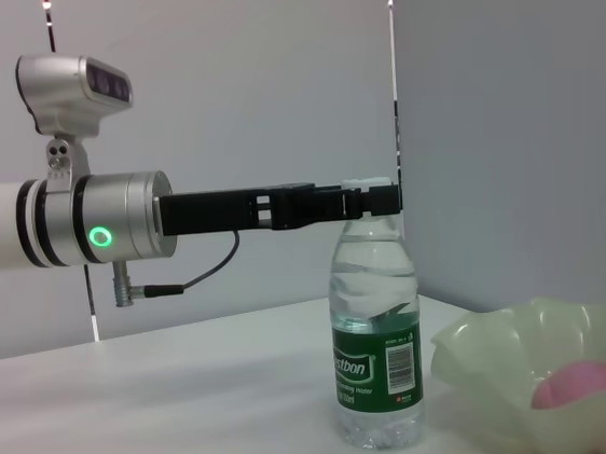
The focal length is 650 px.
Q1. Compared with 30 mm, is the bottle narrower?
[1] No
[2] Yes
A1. 1

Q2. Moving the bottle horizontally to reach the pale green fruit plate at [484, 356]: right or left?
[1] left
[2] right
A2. 2

